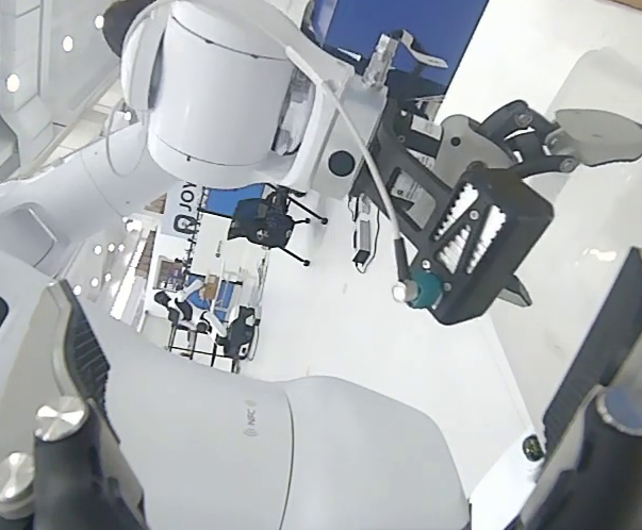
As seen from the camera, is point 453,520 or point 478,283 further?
point 453,520

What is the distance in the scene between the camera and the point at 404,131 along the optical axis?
11.37 inches

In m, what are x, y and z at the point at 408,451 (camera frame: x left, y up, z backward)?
(-0.092, -0.181, -0.496)

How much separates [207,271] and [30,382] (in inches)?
173.44

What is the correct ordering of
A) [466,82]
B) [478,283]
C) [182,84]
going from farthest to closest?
[466,82], [182,84], [478,283]

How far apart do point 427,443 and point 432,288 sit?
0.335 metres

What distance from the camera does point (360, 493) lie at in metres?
0.456

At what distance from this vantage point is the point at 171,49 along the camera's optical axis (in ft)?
0.887

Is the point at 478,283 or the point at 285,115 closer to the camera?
the point at 478,283

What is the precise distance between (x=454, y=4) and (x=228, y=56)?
1.328 metres

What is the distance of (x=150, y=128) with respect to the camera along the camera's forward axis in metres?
0.301

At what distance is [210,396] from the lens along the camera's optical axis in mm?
467

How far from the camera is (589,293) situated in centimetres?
42.8

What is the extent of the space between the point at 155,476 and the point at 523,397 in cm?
33.3

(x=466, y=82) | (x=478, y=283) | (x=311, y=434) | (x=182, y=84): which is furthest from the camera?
(x=466, y=82)

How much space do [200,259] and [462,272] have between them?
14.067 feet

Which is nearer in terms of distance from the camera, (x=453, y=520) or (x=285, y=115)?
(x=285, y=115)

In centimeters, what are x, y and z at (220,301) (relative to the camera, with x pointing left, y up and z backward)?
(78.5, -31.3, -437.2)

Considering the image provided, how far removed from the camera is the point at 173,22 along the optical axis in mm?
267

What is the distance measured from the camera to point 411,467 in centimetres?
48.9

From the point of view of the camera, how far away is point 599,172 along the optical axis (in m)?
0.445

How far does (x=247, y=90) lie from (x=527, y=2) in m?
0.506

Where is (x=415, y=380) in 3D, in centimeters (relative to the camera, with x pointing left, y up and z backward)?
(-40.8, -45.9, -203.8)
